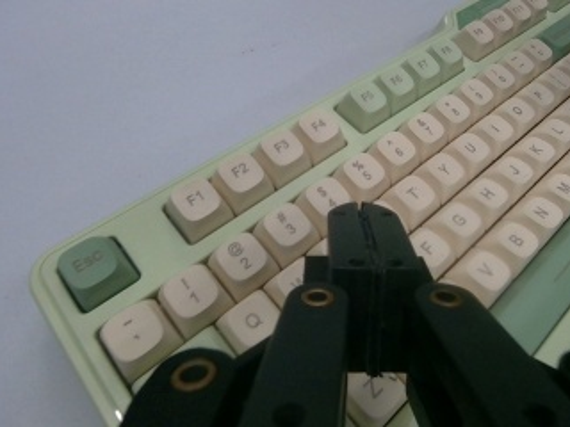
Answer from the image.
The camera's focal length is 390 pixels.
Along the camera's viewing axis, the point at (223, 216) is 14 cm out.
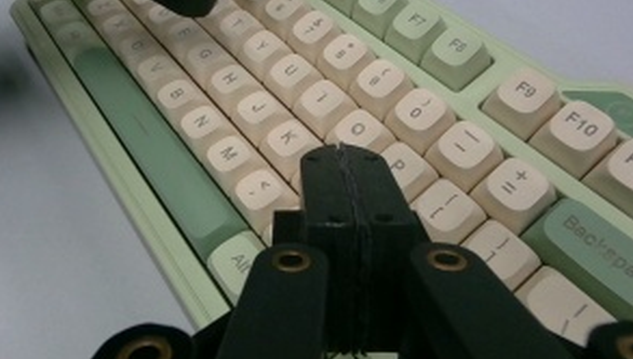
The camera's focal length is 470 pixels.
Along the camera's viewing axis, the space bar located at (147, 148) is 17 cm out.
